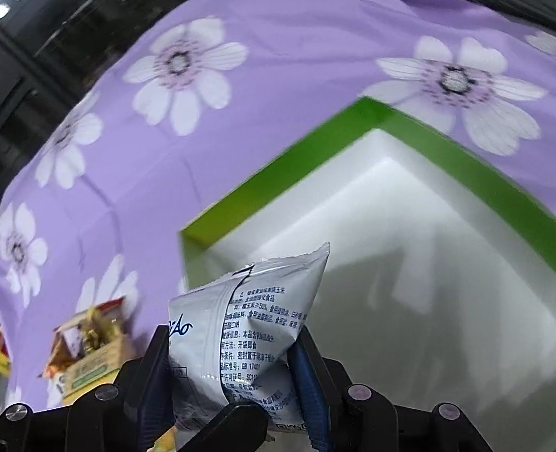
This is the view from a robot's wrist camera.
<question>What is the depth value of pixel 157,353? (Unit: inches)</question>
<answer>3.5 in</answer>
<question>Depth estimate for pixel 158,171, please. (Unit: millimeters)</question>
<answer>524 mm</answer>
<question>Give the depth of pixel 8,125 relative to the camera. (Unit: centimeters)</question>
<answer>88.8 cm</answer>
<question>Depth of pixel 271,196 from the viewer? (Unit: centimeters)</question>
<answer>26.8 cm</answer>
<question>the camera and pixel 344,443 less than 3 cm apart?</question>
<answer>no</answer>
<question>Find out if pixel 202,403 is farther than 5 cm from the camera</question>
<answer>yes</answer>
